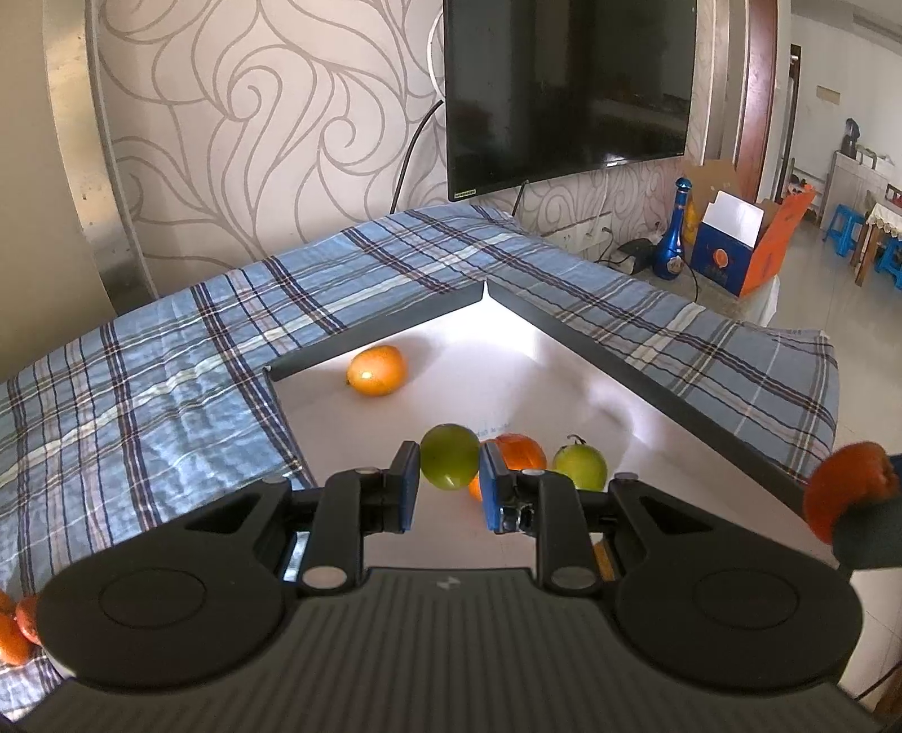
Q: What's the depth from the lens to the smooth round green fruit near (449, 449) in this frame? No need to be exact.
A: 6 inches
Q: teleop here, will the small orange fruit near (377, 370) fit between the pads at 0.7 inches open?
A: No
